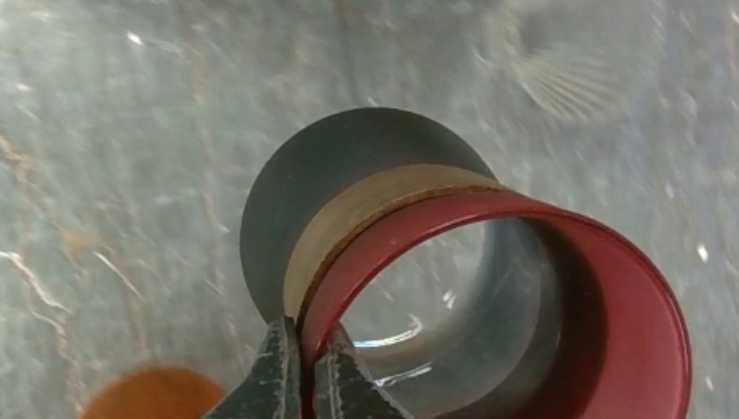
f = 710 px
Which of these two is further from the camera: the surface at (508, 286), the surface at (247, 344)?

surface at (247, 344)

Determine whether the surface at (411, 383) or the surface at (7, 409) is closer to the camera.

surface at (411, 383)

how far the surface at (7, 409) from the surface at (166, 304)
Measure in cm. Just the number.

9.5

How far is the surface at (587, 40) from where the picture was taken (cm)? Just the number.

45.4

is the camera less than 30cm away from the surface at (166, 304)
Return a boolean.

false

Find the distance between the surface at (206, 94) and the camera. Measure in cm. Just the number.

36.6

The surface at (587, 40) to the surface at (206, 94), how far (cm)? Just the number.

23.9

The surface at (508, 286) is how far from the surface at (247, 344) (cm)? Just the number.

22.7

